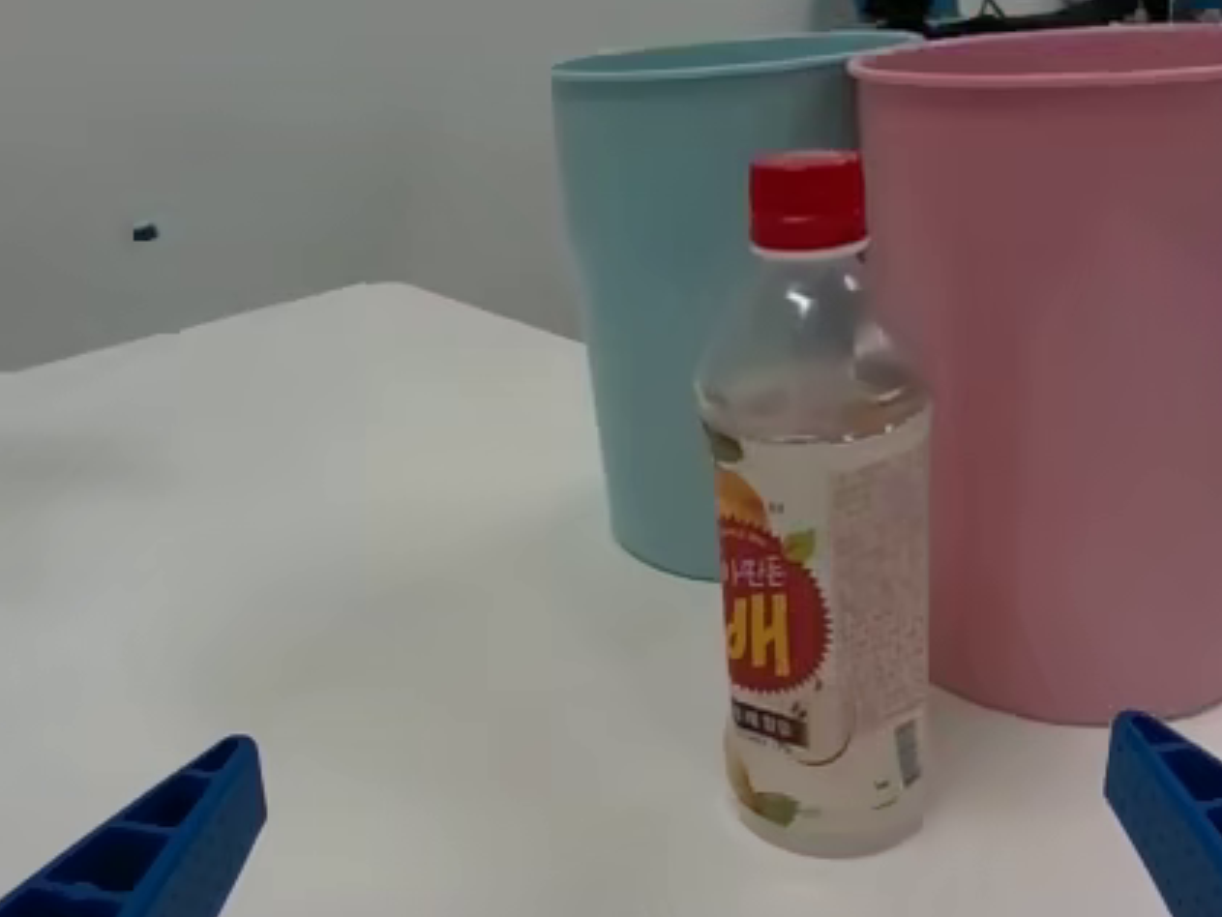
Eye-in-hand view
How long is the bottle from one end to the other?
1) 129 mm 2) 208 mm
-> 2) 208 mm
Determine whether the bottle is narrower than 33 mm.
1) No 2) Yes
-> 1) No
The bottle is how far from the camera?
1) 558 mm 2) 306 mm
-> 2) 306 mm
